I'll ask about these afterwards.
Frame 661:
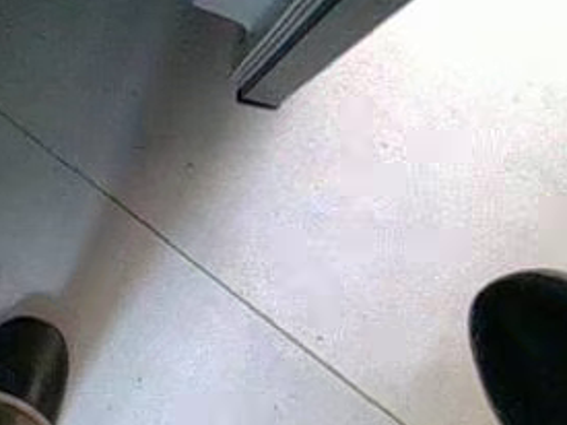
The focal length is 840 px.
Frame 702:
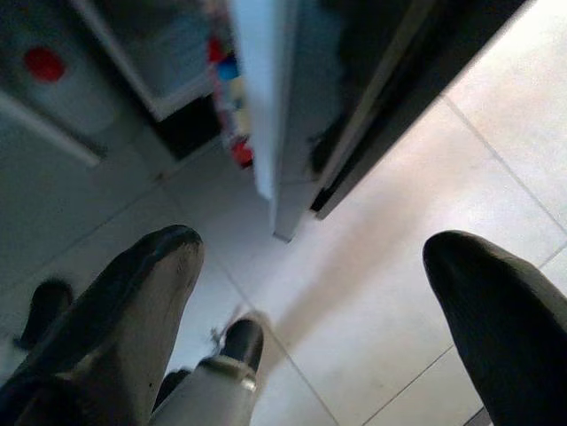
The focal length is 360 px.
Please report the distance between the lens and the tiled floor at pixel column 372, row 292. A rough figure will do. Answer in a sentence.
It's roughly 672mm from the lens.
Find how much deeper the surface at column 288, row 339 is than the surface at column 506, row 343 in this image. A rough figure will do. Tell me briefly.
About 581mm.
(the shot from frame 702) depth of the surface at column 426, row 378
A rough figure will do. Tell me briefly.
Maybe 656mm.
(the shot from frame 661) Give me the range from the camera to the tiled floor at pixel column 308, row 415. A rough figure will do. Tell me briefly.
Somewhere near 677mm.
